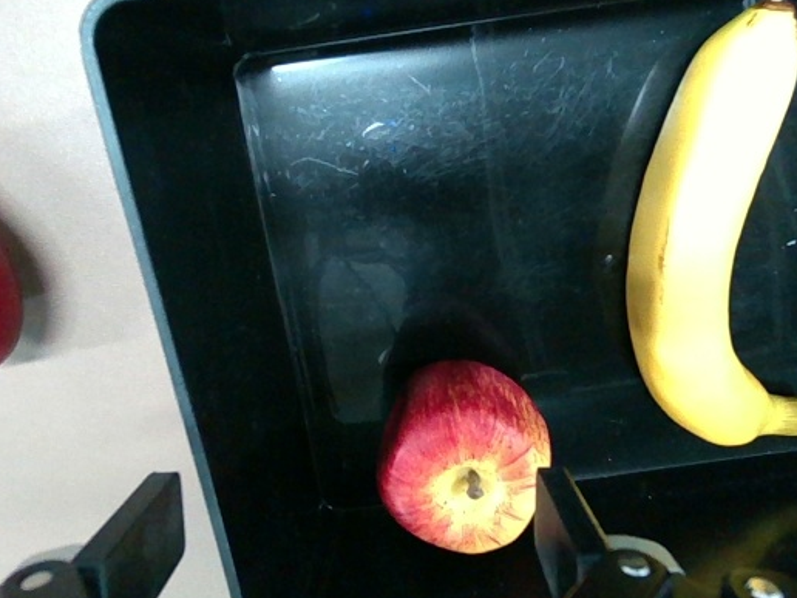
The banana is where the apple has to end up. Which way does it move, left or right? right
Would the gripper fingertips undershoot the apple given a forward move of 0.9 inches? yes
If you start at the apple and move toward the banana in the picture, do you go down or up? up
